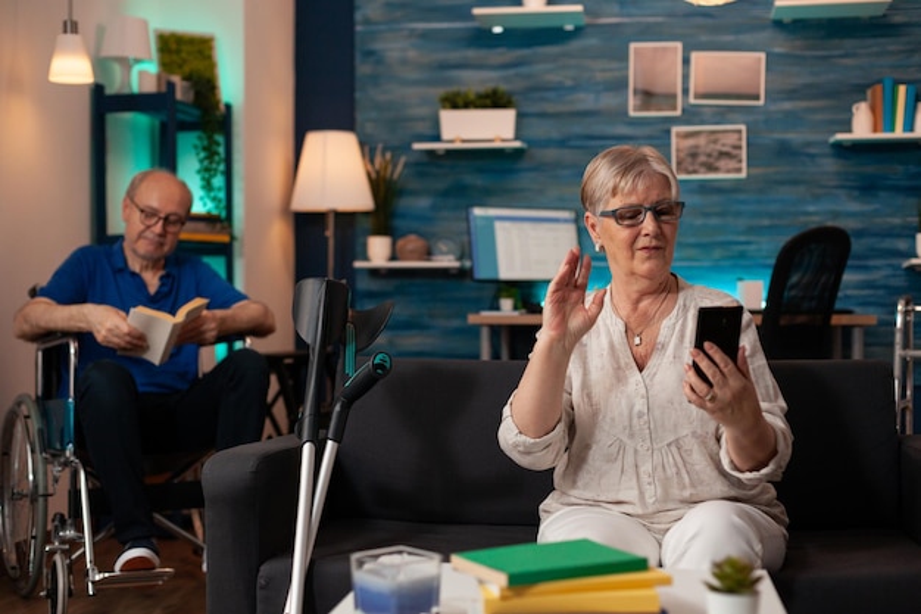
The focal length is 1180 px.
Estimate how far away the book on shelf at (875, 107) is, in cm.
525.0
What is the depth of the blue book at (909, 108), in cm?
519.1
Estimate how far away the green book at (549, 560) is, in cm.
145.8
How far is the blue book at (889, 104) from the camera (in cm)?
519.5
